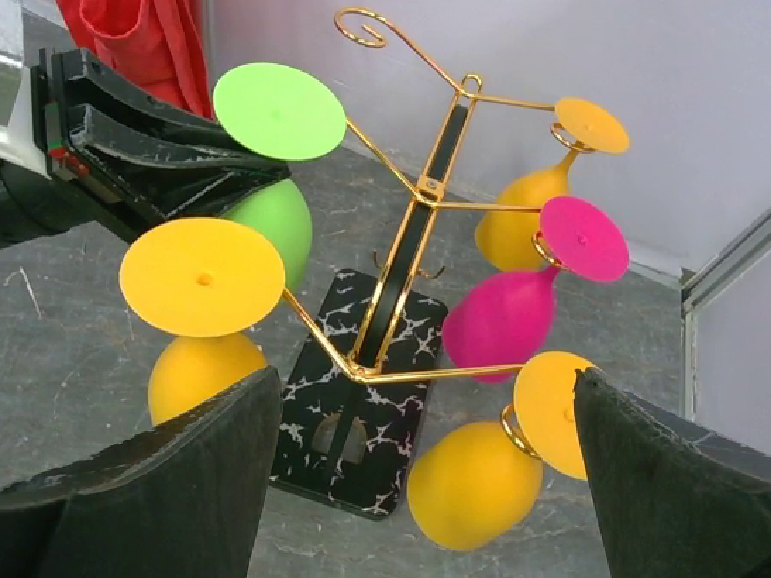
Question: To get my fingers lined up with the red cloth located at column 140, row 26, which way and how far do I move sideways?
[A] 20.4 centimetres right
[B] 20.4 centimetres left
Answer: [B] 20.4 centimetres left

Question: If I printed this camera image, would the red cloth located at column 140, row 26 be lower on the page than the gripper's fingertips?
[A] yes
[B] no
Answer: [B] no

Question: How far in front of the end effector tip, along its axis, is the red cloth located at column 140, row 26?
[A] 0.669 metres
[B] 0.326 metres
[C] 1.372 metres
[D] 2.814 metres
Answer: [B] 0.326 metres

